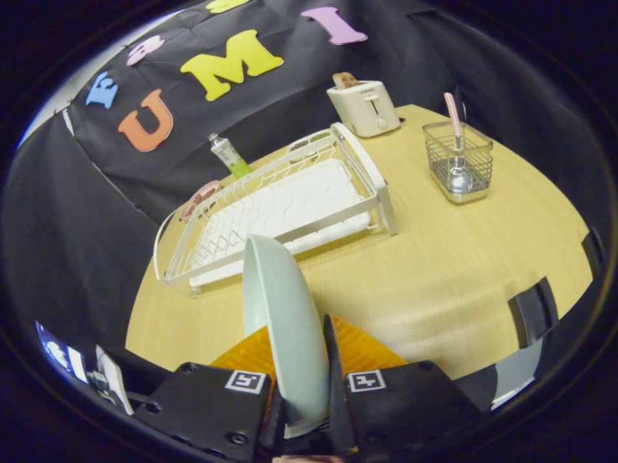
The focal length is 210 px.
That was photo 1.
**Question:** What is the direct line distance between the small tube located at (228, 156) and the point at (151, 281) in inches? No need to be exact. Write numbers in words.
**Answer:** twenty inches

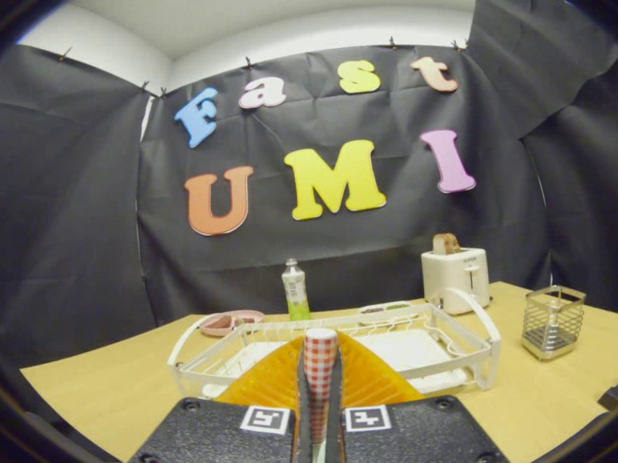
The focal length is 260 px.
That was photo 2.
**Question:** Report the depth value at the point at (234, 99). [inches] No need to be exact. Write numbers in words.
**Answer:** forty-one inches

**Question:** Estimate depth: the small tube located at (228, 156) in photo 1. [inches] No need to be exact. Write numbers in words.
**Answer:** twenty-one inches

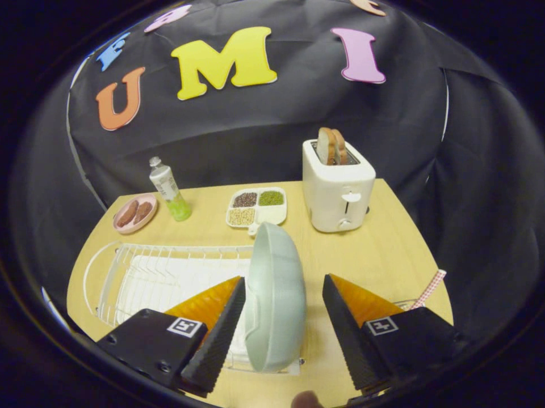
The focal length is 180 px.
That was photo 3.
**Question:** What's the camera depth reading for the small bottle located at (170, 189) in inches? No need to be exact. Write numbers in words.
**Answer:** seventeen inches

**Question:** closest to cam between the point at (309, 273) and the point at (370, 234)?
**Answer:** the point at (309, 273)

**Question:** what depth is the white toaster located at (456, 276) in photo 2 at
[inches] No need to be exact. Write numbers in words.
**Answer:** twenty inches

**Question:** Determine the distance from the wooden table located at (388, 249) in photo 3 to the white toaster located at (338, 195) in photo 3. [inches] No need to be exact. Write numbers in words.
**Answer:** eight inches

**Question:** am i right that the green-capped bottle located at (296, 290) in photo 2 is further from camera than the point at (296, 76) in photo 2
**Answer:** no

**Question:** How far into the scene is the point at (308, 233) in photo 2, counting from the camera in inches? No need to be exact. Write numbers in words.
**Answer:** thirty-seven inches

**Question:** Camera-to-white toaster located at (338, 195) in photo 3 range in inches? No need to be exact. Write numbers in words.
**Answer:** thirteen inches

